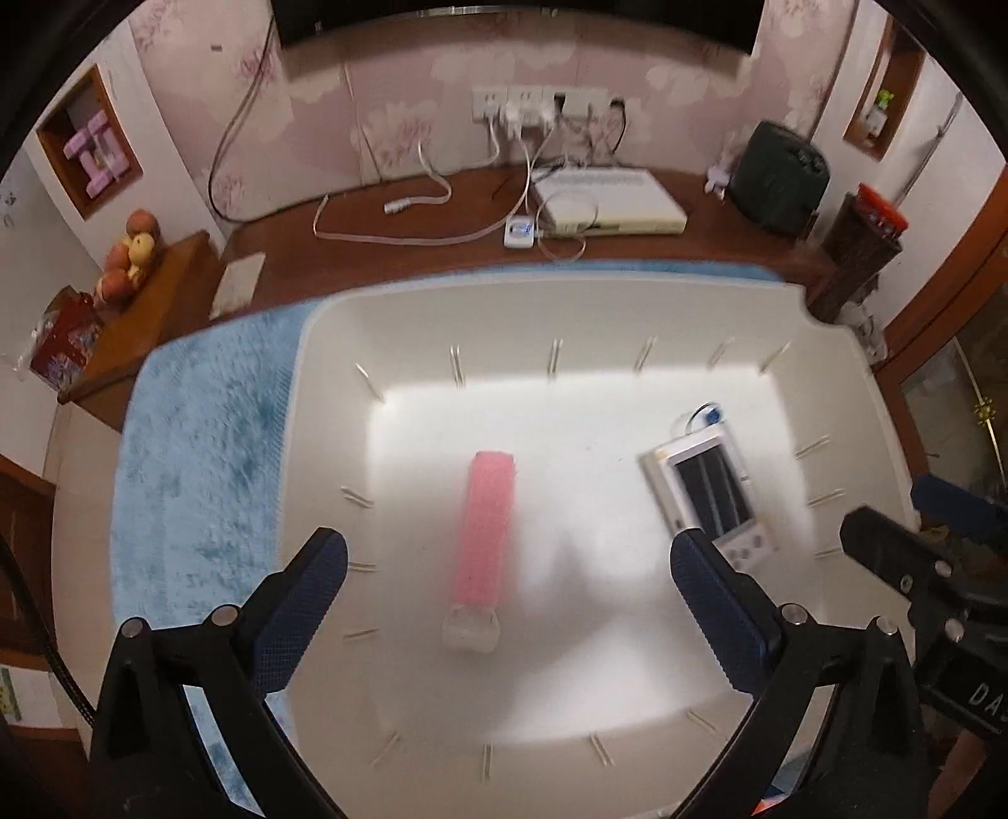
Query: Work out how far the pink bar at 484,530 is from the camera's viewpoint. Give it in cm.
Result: 18.9
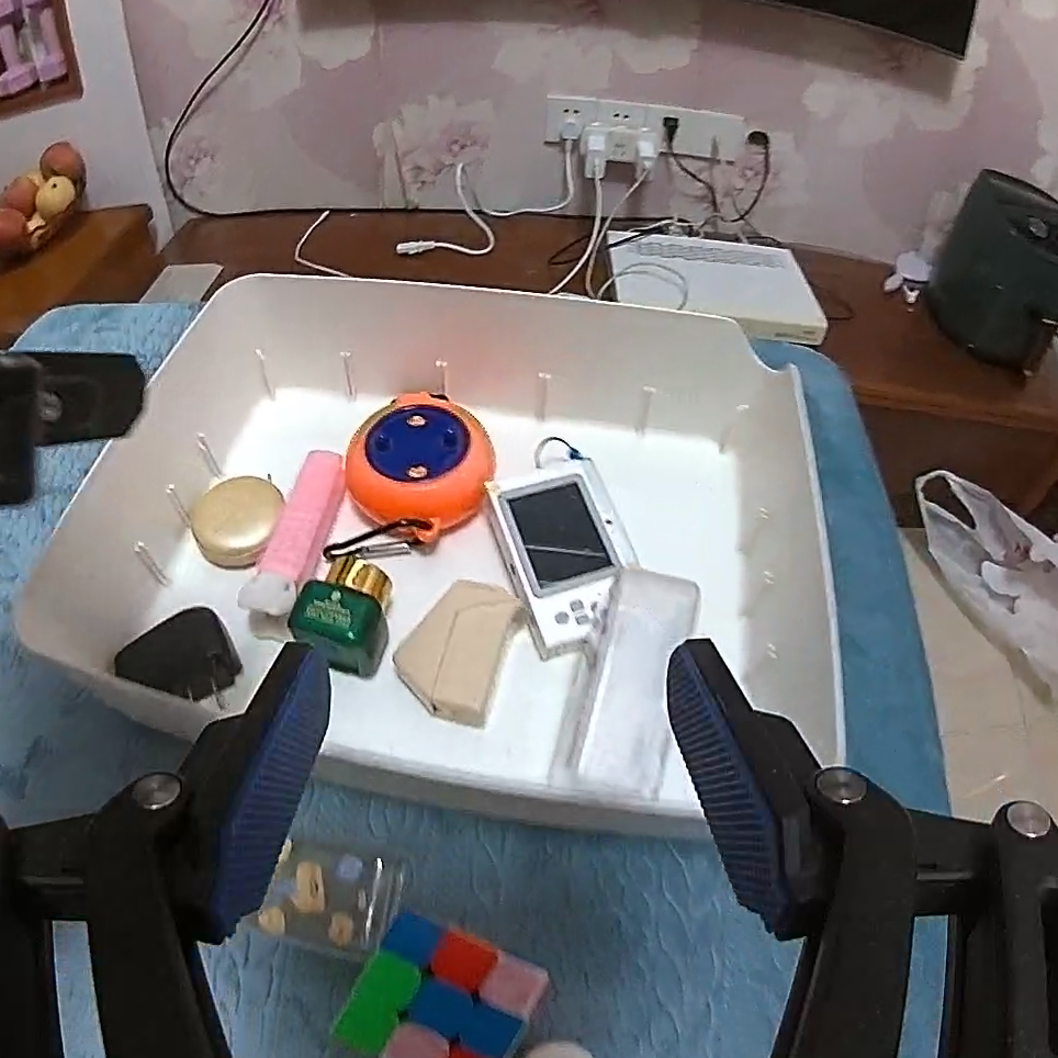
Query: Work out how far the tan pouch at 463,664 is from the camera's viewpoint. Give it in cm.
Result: 27.4
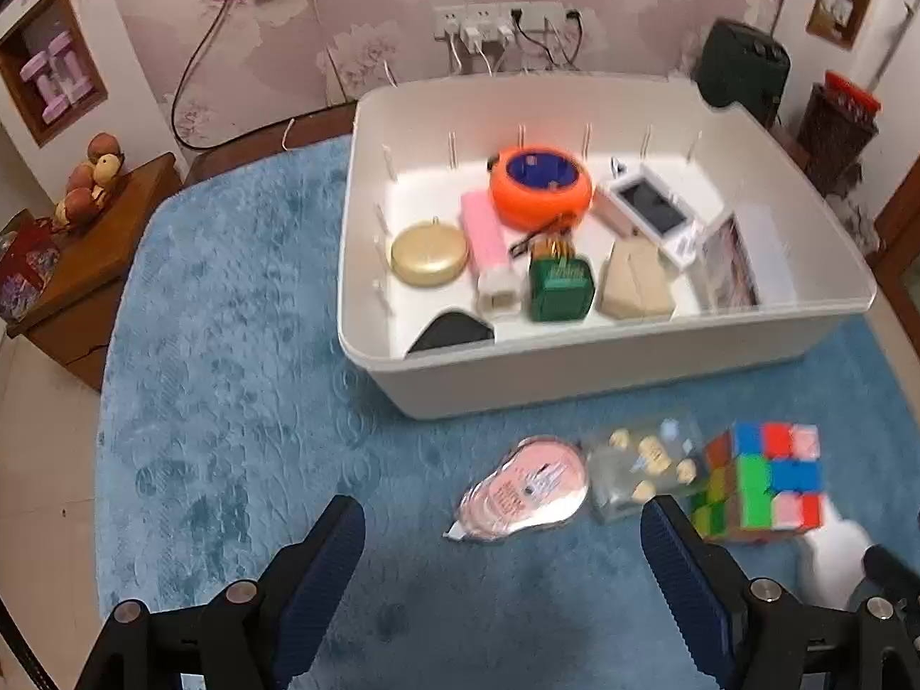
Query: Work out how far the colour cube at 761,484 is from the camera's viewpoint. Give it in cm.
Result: 17.8
